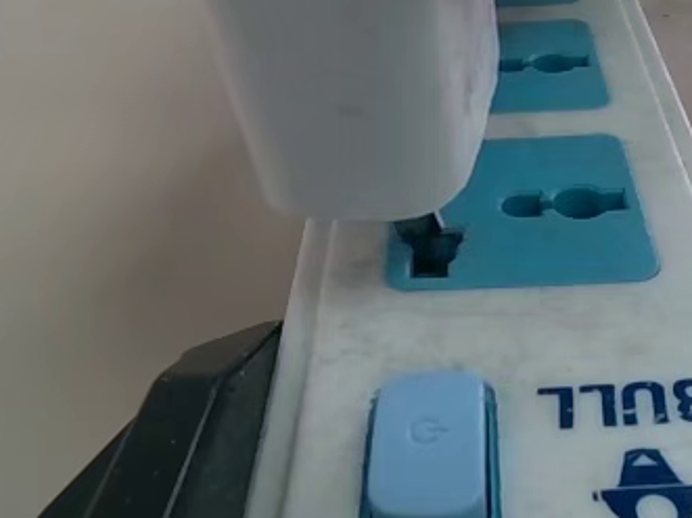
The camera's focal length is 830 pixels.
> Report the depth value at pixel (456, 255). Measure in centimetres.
9.5 centimetres
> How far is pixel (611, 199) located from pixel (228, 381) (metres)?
0.053 metres
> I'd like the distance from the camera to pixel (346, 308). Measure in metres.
0.092 metres
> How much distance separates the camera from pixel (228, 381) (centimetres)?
8.0 centimetres
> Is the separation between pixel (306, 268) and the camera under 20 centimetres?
yes
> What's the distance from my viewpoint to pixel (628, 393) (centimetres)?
7.7 centimetres
